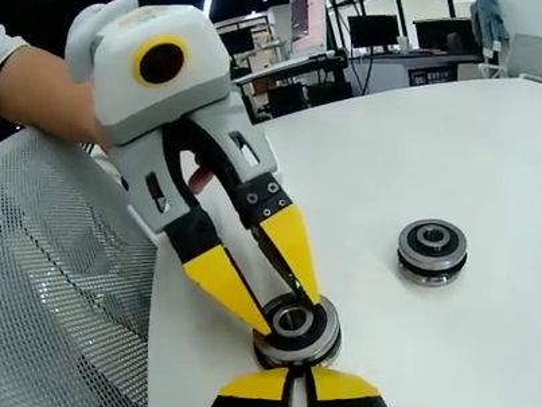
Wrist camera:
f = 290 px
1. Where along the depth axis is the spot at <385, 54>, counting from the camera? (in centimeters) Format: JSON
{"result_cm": 198}
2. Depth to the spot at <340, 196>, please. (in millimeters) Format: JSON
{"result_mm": 249}
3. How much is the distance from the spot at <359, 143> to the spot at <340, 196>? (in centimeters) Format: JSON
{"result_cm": 14}
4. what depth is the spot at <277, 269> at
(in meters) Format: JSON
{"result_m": 0.14}
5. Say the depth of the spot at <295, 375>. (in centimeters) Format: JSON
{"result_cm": 11}
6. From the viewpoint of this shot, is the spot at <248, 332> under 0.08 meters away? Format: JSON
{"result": false}
